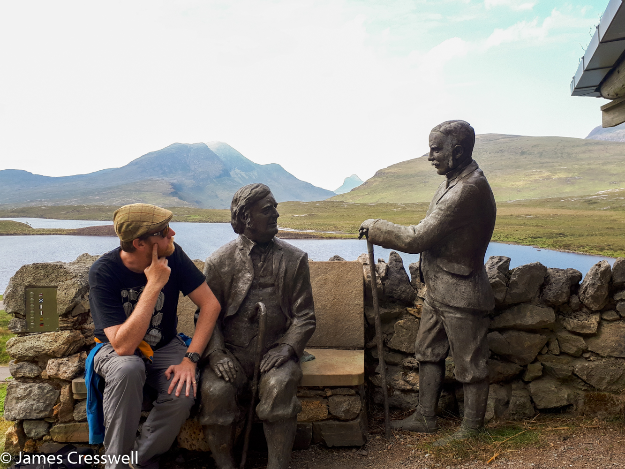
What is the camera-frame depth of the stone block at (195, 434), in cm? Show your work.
Edge pixels: (177, 446), (208, 446)
Physical size across the view ≈ 20.5 cm
Apparent size = 208 - 177 = 31 px
Focal length ≈ 410 px
Depth = focal length · physical size / apparent size = 410 · 20.5 / 31 = 271.1 cm
